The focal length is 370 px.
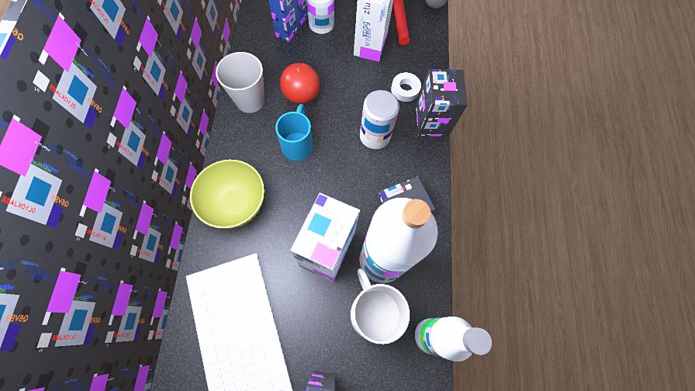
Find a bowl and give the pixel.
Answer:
(227, 194)

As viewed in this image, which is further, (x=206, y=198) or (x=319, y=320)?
(x=206, y=198)

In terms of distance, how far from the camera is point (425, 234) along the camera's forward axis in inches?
17.38

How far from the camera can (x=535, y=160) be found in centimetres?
171.5

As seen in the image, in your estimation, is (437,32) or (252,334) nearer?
(252,334)

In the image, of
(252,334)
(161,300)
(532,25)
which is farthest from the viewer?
(532,25)

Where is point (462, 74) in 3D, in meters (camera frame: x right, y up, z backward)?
(0.220, 0.231, -0.703)

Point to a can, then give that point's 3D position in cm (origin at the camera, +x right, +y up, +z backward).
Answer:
[378,119], at (5.7, 13.8, -66.5)

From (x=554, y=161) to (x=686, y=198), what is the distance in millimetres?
609

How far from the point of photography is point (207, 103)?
115.3 centimetres

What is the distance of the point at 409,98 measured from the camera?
80.8 cm

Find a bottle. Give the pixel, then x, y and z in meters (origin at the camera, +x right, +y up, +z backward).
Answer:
[398,239], at (0.061, -0.053, -0.442)

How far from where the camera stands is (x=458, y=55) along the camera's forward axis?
6.249ft

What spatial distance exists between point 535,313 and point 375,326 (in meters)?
1.12

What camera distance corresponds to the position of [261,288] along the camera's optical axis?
66.2 cm

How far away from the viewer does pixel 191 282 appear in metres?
0.66

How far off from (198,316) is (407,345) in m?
0.37

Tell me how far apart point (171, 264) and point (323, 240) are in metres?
0.65

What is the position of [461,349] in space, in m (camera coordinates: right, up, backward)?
(0.146, -0.198, -0.473)

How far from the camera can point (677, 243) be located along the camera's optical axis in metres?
1.60
